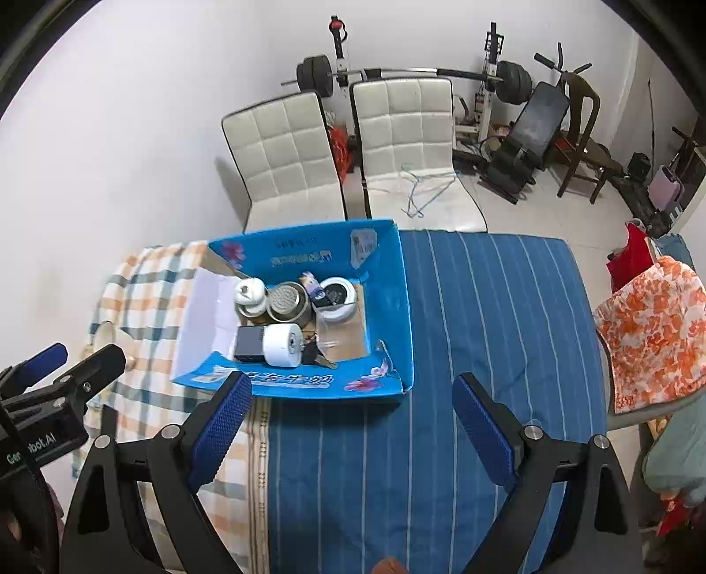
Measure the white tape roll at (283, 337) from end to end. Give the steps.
Actual size ~ 6.9 cm
Edge pixels: (282, 323), (282, 366)
Size in pixels = 366 - 323 = 43 px
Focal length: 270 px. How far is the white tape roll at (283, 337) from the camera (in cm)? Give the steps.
Depth = focal length * actual size / size in pixels = 270 * 6.9 / 43 = 43.3 cm
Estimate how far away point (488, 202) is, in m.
1.516
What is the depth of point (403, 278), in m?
0.370
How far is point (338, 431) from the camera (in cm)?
37.9
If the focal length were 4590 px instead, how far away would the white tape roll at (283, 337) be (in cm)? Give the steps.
Depth = focal length * actual size / size in pixels = 4590 * 6.9 / 43 = 736.5 cm
